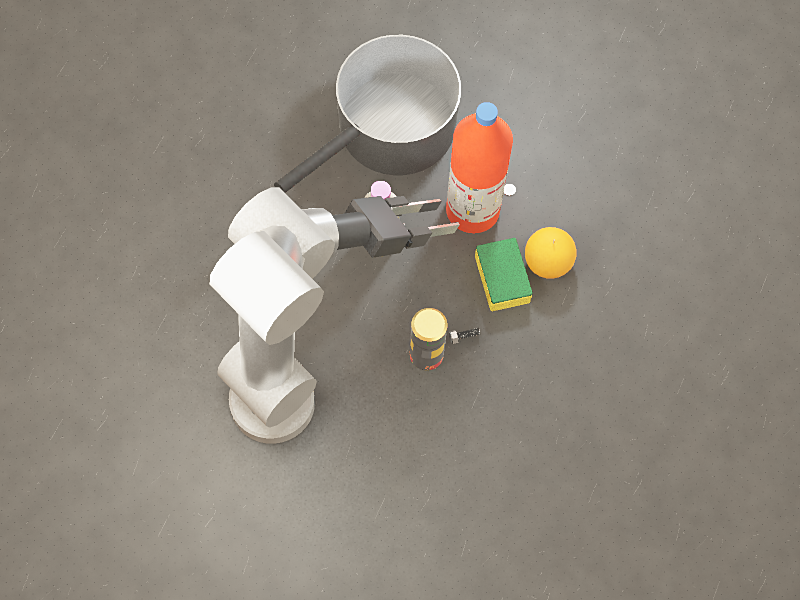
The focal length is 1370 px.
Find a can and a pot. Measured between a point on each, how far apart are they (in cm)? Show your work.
Can: at (428, 338), depth ≈ 200.0 cm
Pot: at (391, 108), depth ≈ 229.6 cm
Gap in the image plane ≈ 38.2 cm
Depth gap = 229.6 - 200.0 = 29.6 cm
Distance = √(gap in the image plane² + depth gap²) = √(38.2² + 29.6²) = 48.3 cm
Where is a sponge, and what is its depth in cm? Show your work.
Location: (503, 274)
Edge pixels: (494, 242), (512, 306)
Apparent span = √((512 - 494)² + (306 - 242)²) = 66 px
Real span ≈ 10.8 cm
Distance = focal length · real span / apparent span = 1370 · 10.8 / 66 = 224.2 cm
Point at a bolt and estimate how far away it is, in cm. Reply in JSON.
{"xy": [462, 334], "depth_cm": 213.2}
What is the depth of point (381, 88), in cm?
231.1
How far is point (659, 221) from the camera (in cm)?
222.7
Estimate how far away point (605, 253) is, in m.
2.20
